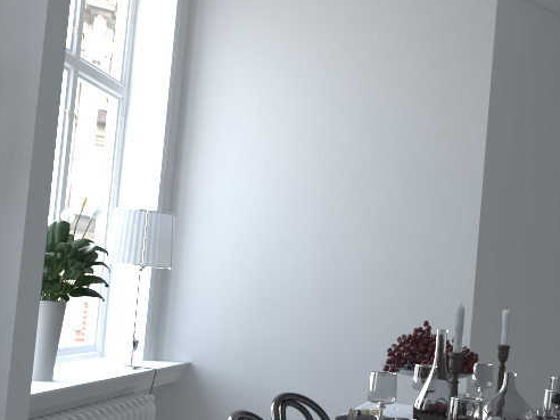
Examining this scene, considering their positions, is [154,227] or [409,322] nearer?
[154,227]

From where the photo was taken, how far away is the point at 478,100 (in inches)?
229

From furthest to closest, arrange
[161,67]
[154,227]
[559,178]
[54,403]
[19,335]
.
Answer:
[559,178], [161,67], [154,227], [54,403], [19,335]

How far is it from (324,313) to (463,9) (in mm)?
1943

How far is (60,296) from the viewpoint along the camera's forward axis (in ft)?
13.3

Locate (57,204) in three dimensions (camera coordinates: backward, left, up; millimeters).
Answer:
(-4830, 1028, 24)

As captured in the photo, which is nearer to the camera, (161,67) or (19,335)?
(19,335)

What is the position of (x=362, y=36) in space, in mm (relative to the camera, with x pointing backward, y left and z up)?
(-5807, -476, 992)

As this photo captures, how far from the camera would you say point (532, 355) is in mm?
6137

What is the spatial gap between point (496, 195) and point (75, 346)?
8.29 ft

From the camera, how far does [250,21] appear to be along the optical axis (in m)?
5.77

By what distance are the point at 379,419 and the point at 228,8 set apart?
334cm

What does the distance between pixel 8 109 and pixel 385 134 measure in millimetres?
2964

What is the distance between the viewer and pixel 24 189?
123 inches

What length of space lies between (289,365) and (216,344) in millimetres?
422

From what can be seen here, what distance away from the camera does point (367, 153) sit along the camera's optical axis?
227 inches

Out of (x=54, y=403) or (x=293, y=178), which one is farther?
(x=293, y=178)

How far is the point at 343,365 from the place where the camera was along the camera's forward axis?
5.66 meters

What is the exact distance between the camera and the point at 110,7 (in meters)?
5.38

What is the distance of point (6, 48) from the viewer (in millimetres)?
3200

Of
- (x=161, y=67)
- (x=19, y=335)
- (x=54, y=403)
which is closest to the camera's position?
(x=19, y=335)

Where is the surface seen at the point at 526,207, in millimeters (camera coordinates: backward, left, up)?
(-6085, -1510, 15)

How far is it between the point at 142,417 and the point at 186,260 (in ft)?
3.87
